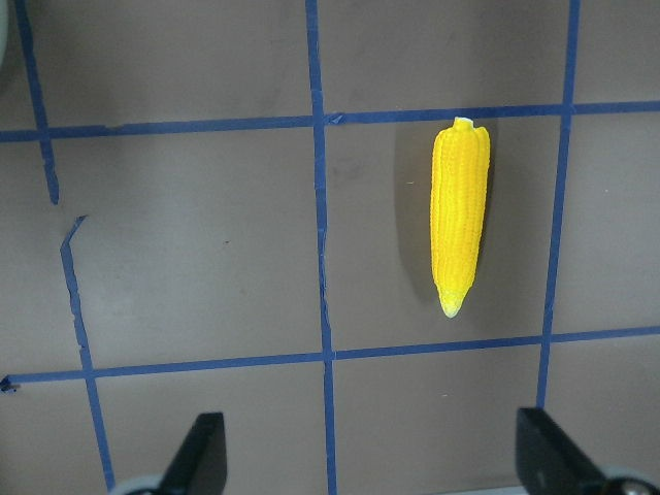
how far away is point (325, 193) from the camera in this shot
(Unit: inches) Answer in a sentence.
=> The distance between the lens and point (325, 193) is 17.9 inches.
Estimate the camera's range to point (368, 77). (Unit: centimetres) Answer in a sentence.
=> Point (368, 77) is at a depth of 43.0 centimetres.
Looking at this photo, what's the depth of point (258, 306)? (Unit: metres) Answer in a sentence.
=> Measured from the camera, point (258, 306) is 0.481 metres away.
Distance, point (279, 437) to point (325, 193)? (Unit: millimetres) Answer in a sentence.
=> The estimated distance from point (325, 193) to point (279, 437) is 273 millimetres.
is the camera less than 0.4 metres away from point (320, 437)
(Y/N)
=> N
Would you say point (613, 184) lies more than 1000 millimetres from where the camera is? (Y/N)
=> N
